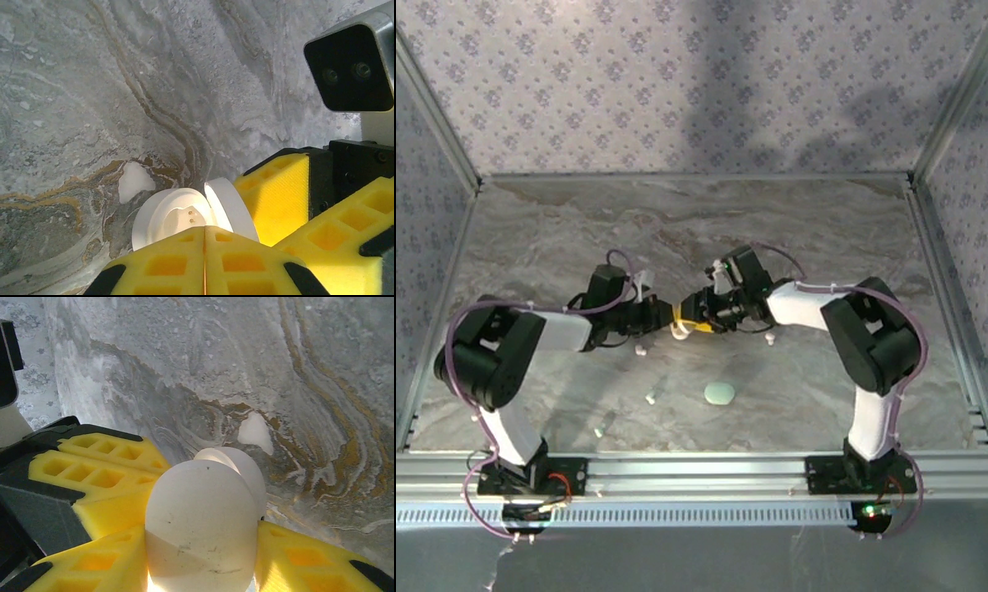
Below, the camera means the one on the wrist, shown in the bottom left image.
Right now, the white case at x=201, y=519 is 19 mm from the gripper tips.
